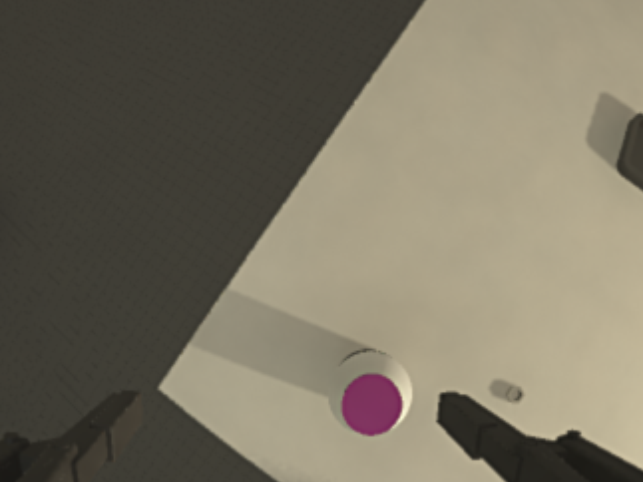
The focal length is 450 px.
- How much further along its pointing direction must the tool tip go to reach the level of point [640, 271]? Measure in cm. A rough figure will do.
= 16
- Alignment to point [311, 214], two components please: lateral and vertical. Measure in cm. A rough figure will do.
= right: 3, then up: 8
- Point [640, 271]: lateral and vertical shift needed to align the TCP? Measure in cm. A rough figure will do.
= right: 32, then up: 3
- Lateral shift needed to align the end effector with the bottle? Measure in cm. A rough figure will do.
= right: 4
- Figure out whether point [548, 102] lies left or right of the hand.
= right
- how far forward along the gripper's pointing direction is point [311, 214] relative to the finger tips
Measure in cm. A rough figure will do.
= 23
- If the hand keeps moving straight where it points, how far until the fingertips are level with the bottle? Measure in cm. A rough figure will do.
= 6
